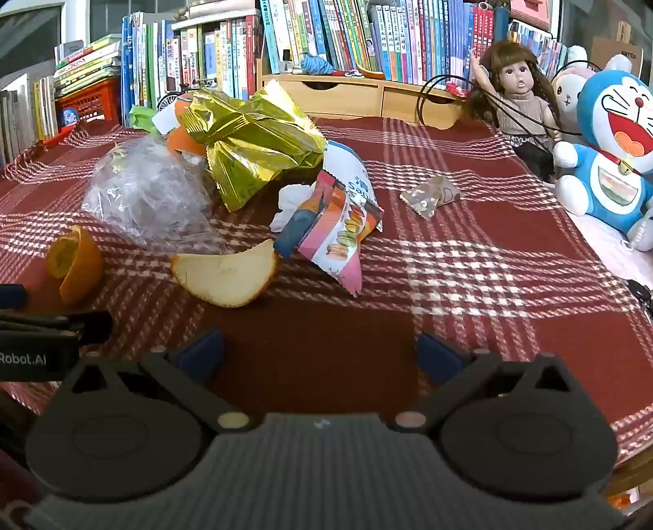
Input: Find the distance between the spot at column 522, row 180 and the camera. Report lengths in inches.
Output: Its depth is about 12.8 in.
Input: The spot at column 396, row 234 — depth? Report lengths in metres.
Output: It's 0.232 m away.
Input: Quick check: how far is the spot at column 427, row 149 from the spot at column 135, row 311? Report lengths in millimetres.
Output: Looks like 420 mm.
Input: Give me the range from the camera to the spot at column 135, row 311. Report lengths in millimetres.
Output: Somewhere near 159 mm.
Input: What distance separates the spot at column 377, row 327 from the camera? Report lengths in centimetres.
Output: About 16.2 cm from the camera.
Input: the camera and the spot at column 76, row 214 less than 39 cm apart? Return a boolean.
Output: true
